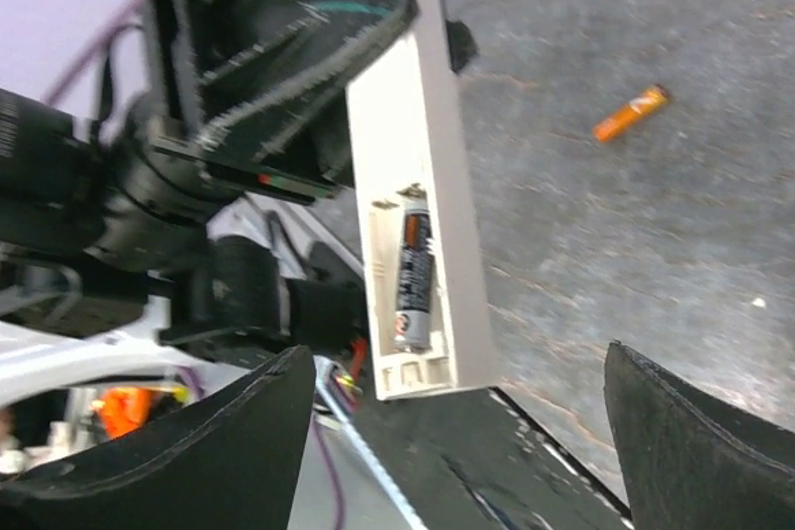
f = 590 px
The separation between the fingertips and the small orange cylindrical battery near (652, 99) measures 22.5cm.
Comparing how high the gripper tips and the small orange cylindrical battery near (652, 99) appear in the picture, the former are lower.
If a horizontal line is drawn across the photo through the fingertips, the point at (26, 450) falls below it.
